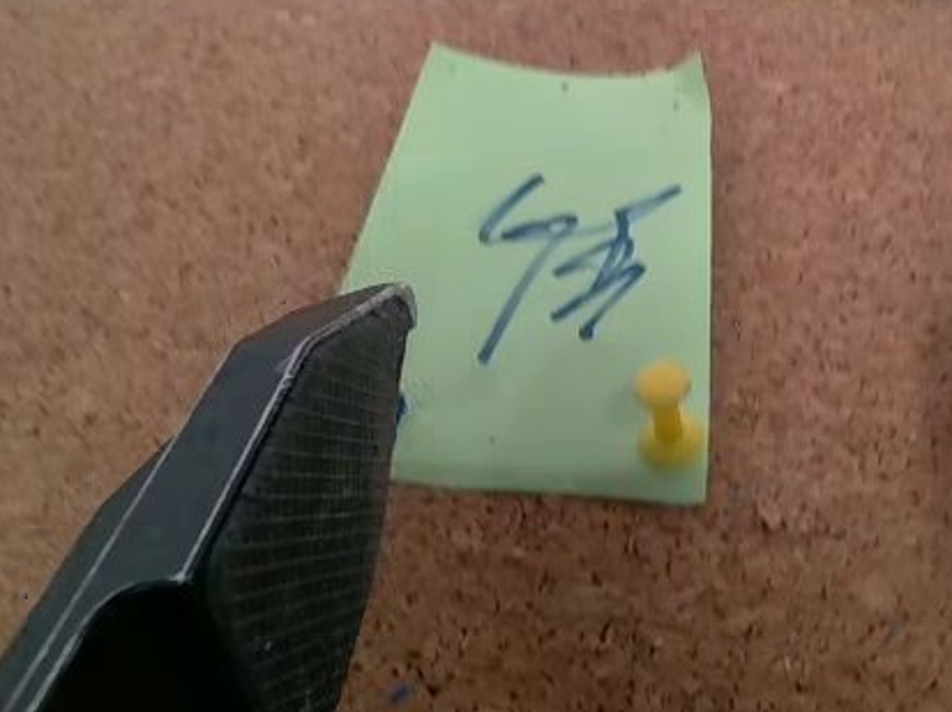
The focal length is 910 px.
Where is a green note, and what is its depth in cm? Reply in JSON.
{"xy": [549, 268], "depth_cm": 13.5}
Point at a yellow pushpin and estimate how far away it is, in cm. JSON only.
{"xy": [667, 415], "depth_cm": 11.1}
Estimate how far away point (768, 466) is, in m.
0.114
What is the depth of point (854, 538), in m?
0.108
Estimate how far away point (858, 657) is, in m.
0.100
